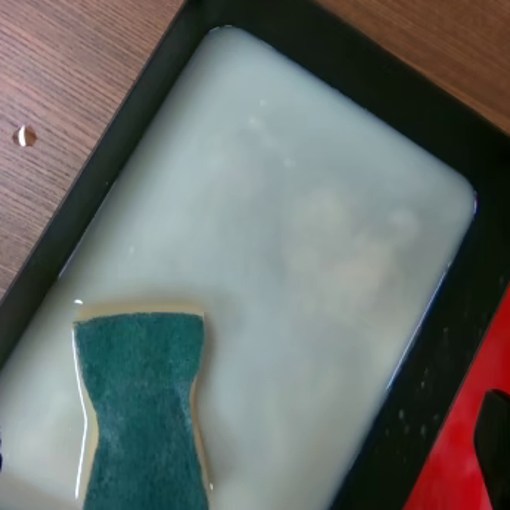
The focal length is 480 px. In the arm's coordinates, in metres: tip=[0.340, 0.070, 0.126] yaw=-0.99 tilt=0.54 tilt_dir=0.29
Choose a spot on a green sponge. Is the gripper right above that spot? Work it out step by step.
Green sponge: pixel (139, 345)
Going straight down, the gripper lands at: (190, 344)
Error right in the image ≈ -0.021 m
Error up in the image ≈ 0.001 m
Image right, in the arm's axes = (cos(yaw), sin(yaw)) = (cos(-0.99), sin(-0.99)) = (0.549, -0.836)
Image up, in the arm's axes = (-sin(yaw), cos(yaw)) = (0.836, 0.549)
Move = error right × image right + error up × image up = -0.021 × (0.549, -0.836) + 0.001 × (0.836, 0.549) = (-0.011, 0.018) m
Goal = tip + move = (0.340, 0.070) + (-0.011, 0.018) = (0.329, 0.088) m
Distance to move = √((-0.011)² + 0.018²) = 0.021 m
Lined up (within 0.02 m)? 0.021 ≥ 0.02, so no
